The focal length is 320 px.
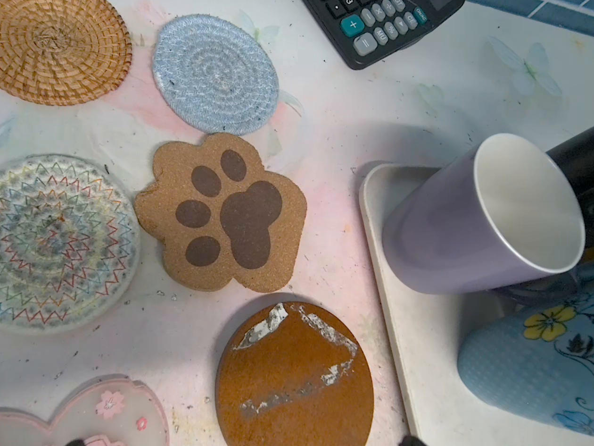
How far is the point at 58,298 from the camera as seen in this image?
161 millimetres

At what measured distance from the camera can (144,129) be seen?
0.227m

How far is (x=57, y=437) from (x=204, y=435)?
0.265 feet

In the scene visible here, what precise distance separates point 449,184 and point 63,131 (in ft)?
0.844

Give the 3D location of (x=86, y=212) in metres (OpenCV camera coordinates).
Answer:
(-0.135, -0.007, 0.186)

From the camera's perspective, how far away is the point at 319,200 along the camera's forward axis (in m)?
0.275

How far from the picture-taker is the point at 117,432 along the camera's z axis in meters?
0.152

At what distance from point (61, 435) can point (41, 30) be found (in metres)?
0.252

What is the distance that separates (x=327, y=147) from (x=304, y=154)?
0.026m

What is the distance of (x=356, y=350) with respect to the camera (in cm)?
22.7

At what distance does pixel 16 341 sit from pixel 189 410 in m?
0.105

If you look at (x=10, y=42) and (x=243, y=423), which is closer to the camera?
(x=243, y=423)

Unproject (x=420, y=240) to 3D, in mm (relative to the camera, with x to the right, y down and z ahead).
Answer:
(87, 14, 249)

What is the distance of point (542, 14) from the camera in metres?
0.595

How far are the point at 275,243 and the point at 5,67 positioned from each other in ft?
0.701

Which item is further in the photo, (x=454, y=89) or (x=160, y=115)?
(x=454, y=89)

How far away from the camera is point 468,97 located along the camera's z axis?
0.416 metres

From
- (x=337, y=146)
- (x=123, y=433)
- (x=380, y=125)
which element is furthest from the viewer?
(x=380, y=125)

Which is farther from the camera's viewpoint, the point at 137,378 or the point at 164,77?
the point at 164,77

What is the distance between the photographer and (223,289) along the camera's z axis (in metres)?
0.211

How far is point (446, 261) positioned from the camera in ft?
0.781

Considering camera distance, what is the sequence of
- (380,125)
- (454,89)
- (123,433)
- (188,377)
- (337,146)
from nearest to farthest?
(123,433), (188,377), (337,146), (380,125), (454,89)

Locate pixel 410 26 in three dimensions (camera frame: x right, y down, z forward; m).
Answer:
(0.107, -0.179, 0.368)
